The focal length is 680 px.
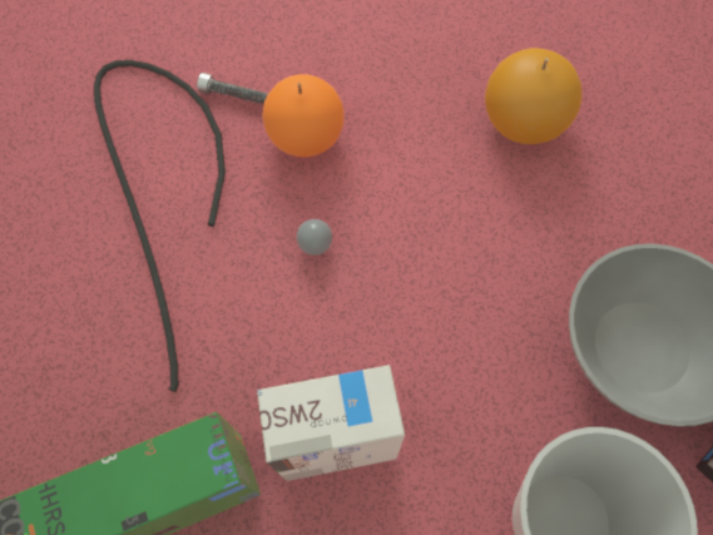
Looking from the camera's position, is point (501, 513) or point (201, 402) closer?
point (501, 513)

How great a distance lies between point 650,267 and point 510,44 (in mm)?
224

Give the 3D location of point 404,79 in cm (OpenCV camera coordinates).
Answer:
(3.9, -15.3, 54.9)

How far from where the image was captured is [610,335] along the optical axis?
1.513 ft

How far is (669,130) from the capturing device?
52.8 cm

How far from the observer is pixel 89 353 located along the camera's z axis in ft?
1.521

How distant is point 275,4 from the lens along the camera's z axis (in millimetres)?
581

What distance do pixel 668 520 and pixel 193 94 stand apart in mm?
438

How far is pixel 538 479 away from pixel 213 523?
0.663 ft

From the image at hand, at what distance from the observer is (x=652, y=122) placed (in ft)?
1.744

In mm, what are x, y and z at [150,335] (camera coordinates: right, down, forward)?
(-142, 47, 468)

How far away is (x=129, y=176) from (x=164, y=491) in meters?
0.259

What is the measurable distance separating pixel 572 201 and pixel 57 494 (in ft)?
1.274

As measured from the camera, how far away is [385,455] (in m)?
0.406

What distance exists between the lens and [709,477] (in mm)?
425

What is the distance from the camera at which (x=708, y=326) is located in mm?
451

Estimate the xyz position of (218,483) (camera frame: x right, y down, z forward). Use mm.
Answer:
(-72, 112, 354)

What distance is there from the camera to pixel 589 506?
16.51 inches

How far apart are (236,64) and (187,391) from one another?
0.888 feet
